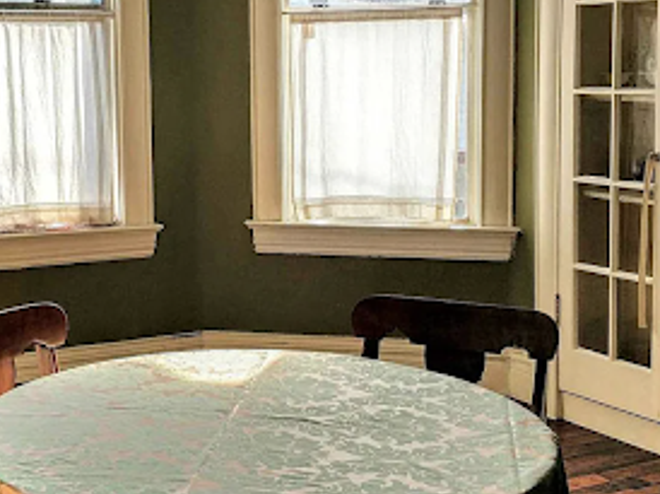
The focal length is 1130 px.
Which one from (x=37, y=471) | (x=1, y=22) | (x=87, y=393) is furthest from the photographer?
(x=1, y=22)

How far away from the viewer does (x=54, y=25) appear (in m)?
4.35

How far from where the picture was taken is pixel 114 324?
4.70 m

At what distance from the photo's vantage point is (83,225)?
14.9 feet

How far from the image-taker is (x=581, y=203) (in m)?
4.45

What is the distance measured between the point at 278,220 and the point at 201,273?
427 mm

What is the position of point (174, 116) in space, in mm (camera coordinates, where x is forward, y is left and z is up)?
(4720, 656, 549)

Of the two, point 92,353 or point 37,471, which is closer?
point 37,471

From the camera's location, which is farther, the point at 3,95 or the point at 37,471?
the point at 3,95

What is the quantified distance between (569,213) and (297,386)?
2352 mm

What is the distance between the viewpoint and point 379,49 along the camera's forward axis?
460 centimetres

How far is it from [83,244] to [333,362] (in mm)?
2223

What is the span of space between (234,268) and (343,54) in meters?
1.03

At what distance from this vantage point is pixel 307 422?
2.13 meters

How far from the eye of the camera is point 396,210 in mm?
4718

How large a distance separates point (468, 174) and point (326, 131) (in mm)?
602

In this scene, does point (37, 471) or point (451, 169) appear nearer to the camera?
point (37, 471)

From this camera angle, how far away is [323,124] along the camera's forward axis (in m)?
4.70

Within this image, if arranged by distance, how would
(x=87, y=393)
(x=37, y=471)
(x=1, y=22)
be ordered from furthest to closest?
(x=1, y=22)
(x=87, y=393)
(x=37, y=471)

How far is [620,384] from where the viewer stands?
172 inches

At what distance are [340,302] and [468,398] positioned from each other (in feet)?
8.36

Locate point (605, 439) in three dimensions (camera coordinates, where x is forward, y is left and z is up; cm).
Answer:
(442, -102, -71)

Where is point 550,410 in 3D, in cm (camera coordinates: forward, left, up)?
(464, -86, -64)
